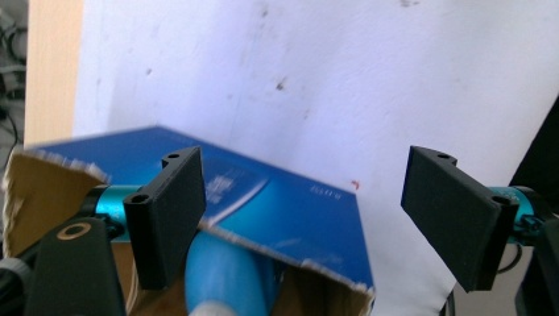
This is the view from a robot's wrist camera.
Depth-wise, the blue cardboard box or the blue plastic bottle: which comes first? blue plastic bottle
